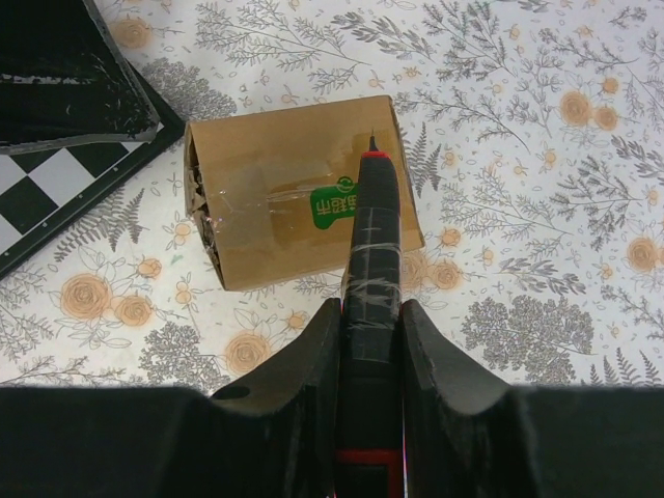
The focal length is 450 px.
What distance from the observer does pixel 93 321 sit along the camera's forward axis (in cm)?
40.8

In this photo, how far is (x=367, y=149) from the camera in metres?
0.259

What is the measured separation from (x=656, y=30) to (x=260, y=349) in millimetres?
576

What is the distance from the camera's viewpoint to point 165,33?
42.8 cm

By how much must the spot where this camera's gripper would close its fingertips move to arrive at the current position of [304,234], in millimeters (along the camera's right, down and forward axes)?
(-28, -28, 104)

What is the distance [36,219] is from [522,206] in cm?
45.0

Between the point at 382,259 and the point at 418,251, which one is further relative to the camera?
the point at 418,251

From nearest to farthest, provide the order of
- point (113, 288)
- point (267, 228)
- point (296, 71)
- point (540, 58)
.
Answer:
point (267, 228), point (113, 288), point (296, 71), point (540, 58)

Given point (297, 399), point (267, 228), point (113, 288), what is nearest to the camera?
point (297, 399)

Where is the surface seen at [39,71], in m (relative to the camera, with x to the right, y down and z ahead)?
(-0.093, -0.057, 0.153)

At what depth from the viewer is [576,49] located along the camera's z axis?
481mm

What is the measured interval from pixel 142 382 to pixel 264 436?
1.331 feet

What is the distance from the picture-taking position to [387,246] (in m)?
0.146

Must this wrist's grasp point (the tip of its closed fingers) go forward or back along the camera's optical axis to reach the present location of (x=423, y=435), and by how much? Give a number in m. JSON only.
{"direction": "back", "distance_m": 0.068}

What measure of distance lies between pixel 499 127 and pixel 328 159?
0.287 m

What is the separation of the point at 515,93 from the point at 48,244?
474mm

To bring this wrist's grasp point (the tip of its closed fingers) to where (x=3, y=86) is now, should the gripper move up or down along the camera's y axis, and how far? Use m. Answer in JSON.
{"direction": "up", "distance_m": 0.070}

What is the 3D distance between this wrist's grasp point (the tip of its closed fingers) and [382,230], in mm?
26

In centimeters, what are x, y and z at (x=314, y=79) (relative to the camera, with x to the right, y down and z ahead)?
(-1.6, -16.6, 44.3)

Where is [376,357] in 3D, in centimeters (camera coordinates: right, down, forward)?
(1.2, 2.9, 12.0)

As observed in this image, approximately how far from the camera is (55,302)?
1.330 feet

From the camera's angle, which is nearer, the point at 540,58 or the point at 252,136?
the point at 252,136

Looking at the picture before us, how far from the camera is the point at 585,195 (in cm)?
47.3

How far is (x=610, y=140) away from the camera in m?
0.481

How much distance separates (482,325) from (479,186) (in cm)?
14.5

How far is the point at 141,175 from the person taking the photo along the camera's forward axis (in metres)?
0.419
